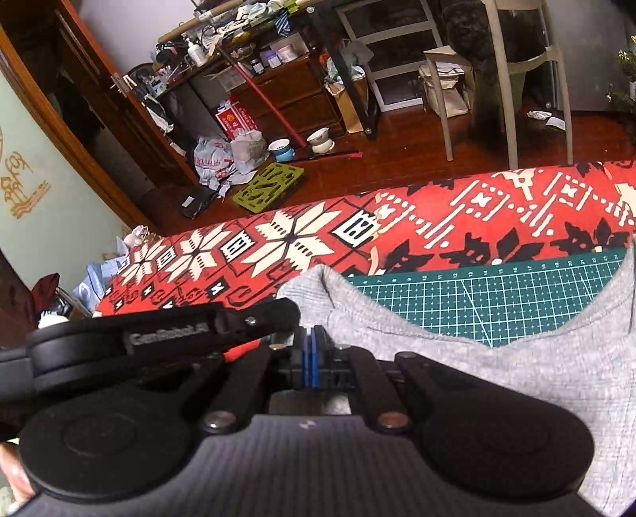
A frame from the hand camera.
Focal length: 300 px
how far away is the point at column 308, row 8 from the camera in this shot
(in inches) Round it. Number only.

34

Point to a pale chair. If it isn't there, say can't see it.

column 512, row 71

